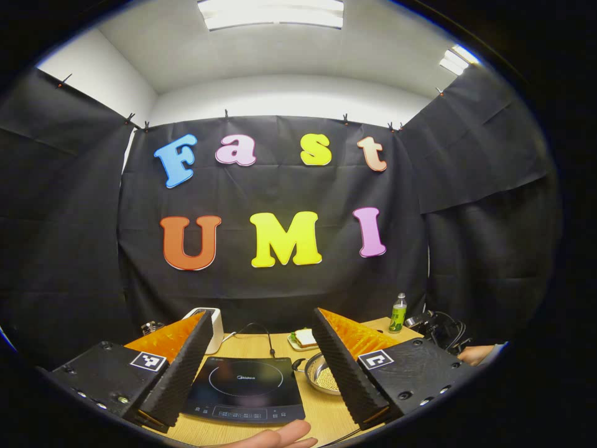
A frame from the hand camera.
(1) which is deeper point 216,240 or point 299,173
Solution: The farther one is point 299,173.
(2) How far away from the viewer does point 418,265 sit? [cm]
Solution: The depth is 100.8cm.
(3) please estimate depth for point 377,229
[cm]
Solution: Roughly 103.0cm from the viewpoint.
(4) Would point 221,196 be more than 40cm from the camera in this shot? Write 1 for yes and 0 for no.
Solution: 1
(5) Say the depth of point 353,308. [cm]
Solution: Depth: 90.6cm.
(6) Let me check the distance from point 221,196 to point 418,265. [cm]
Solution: Somewhere around 119.2cm.
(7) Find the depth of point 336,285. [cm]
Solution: It's 93.1cm away.
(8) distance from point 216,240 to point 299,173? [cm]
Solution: My estimate is 59.1cm.
